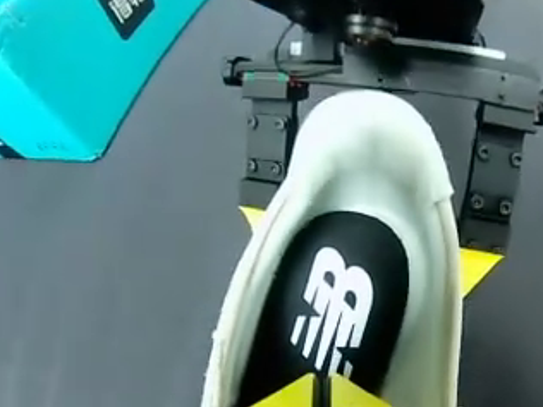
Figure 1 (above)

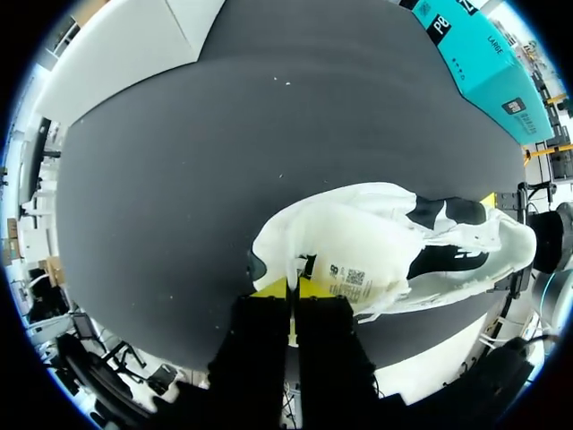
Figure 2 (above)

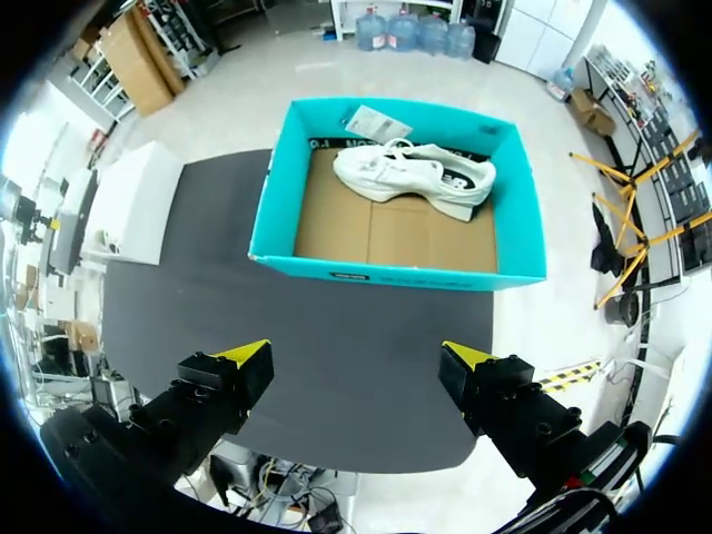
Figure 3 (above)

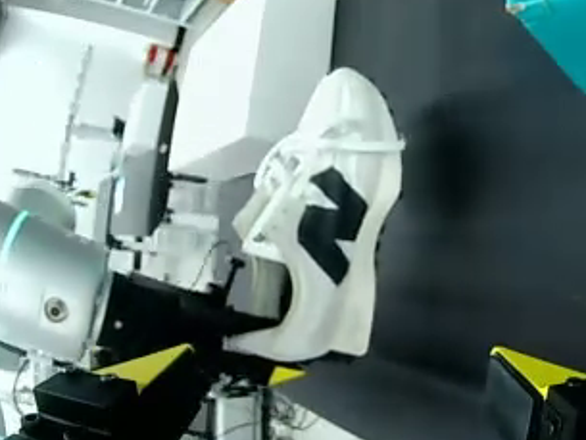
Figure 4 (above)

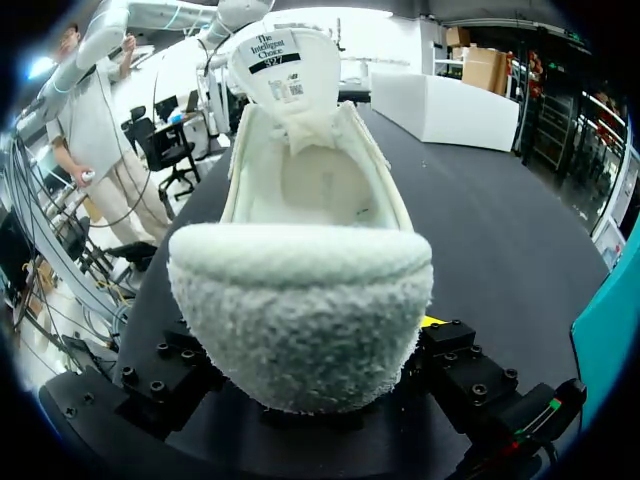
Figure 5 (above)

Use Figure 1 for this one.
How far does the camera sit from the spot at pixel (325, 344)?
The distance from the camera to the spot at pixel (325, 344) is 12.4 cm.

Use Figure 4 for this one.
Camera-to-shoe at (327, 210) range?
Relative to the camera, the shoe at (327, 210) sits at a depth of 34.9 cm.

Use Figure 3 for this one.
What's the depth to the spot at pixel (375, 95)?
The spot at pixel (375, 95) sits 51.8 cm from the camera.

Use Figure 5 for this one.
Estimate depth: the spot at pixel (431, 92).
Relative to the camera, the spot at pixel (431, 92) sits at a depth of 28.4 cm.

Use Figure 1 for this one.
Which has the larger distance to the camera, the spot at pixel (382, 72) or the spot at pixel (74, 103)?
Of the spot at pixel (382, 72) and the spot at pixel (74, 103), the one with the larger depth is the spot at pixel (74, 103).

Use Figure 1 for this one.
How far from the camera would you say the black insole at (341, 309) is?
Relative to the camera, the black insole at (341, 309) sits at a depth of 12.6 cm.

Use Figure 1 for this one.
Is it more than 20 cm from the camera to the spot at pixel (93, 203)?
yes

